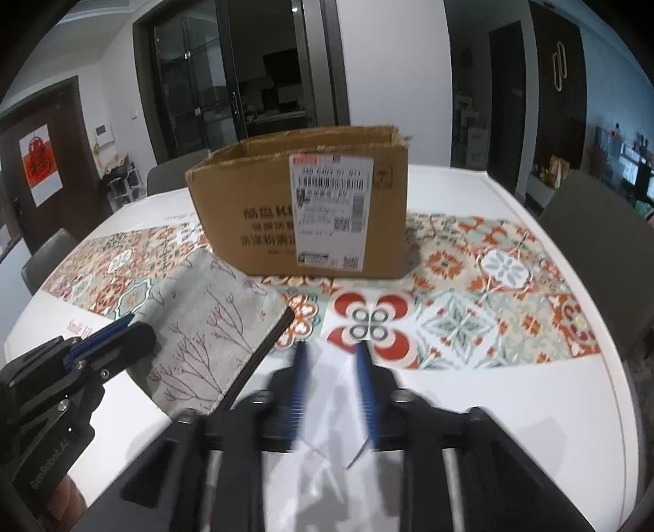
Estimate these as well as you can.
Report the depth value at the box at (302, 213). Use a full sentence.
The box at (302, 213) sits 0.242 m from the camera.

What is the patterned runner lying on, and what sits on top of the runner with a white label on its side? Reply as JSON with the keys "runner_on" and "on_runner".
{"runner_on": "white table", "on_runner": "cardboard box"}

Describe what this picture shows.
A robot gripper is in front of a white table in a home, with a labelled cardboard box and a folded cloth-like item with a branch design resting on a patterned runner.

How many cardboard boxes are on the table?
There is one cardboard box on the table.

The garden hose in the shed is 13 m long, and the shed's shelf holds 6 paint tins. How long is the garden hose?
The garden hose is 13 m long.

